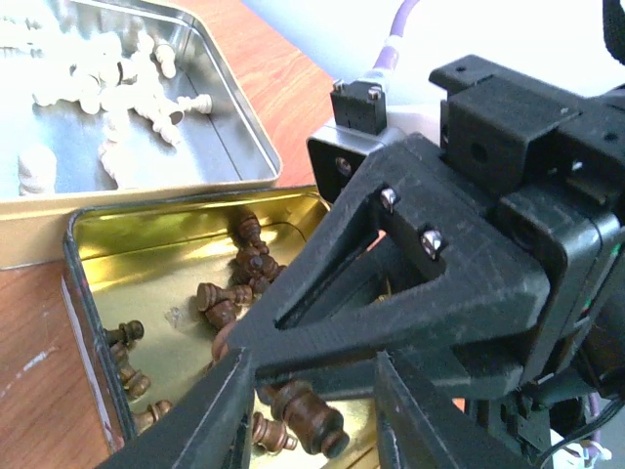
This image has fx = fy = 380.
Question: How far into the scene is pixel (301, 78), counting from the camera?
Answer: ~18.5 in

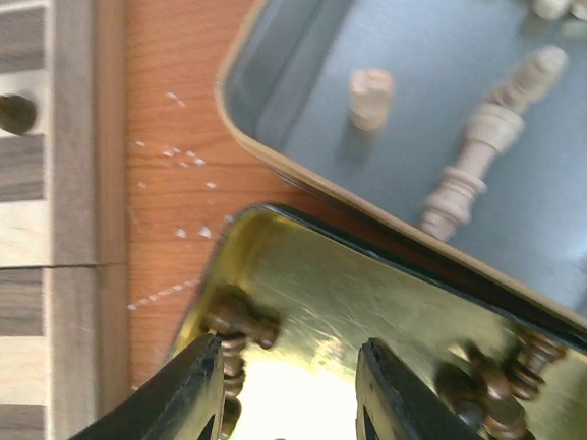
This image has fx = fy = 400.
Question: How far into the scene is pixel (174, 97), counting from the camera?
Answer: ~7.6 in

